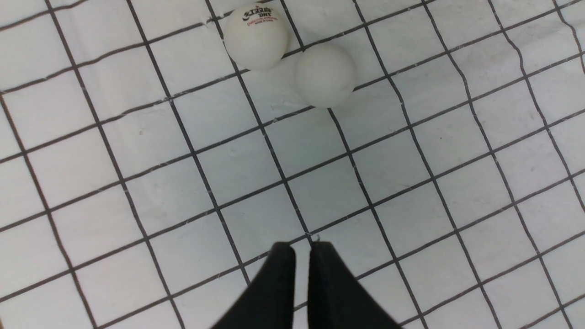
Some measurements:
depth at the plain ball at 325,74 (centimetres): 24.9
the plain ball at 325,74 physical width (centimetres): 3.9
